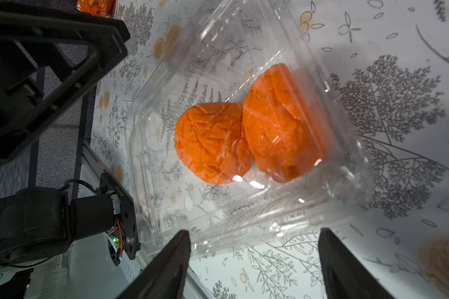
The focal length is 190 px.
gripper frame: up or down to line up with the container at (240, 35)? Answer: up
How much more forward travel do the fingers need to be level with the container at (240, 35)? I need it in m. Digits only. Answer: 0.145
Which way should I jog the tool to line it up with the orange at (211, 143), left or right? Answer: left
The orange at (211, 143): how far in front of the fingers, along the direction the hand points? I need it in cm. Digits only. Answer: 4.8
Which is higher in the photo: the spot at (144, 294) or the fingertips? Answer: the fingertips
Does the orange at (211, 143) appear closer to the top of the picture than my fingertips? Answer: yes
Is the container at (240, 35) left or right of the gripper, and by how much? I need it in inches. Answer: 0.5 to the left
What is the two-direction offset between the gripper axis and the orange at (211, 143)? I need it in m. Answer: 0.028 to the left, then 0.025 up
